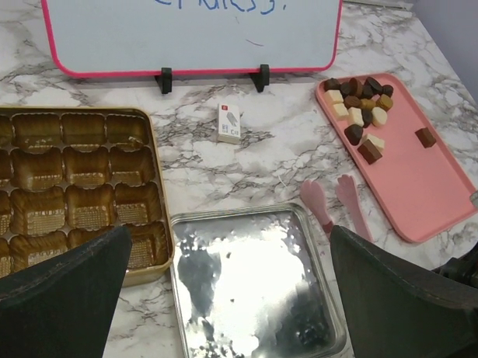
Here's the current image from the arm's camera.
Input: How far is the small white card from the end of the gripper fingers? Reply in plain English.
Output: The straight-line distance between the gripper tips and the small white card is 0.327 m.
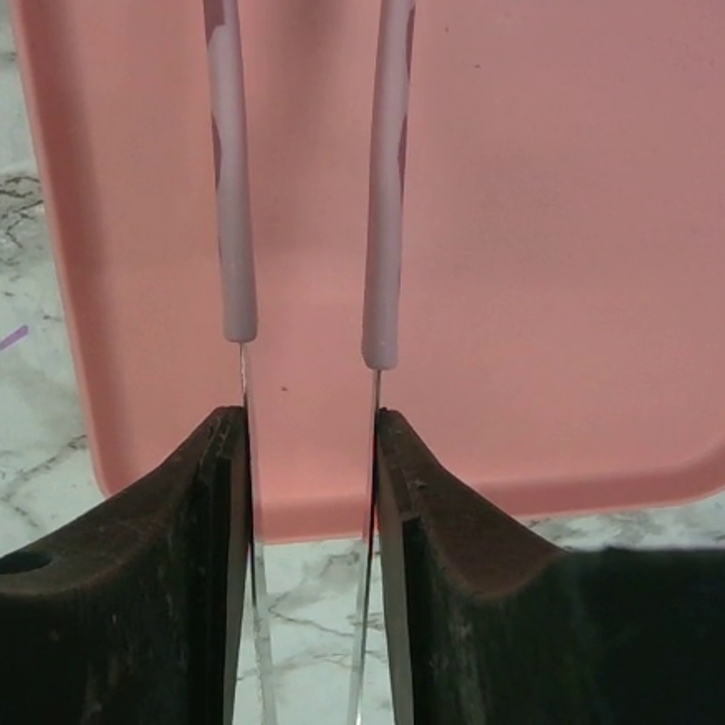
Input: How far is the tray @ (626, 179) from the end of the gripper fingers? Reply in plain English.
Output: The straight-line distance between the gripper tips and the tray @ (626, 179) is 0.114 m.
